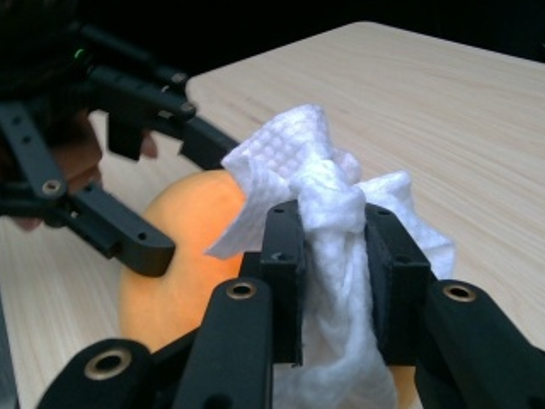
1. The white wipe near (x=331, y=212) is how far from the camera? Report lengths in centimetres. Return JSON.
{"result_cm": 8.8}
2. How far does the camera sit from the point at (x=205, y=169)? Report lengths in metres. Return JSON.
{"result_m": 0.187}
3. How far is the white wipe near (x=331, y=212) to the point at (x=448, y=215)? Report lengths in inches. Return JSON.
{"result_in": 8.5}
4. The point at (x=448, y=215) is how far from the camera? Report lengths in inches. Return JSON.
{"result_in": 10.6}
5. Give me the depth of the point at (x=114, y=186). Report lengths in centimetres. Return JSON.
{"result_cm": 34.6}
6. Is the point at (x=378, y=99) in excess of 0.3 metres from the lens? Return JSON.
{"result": true}
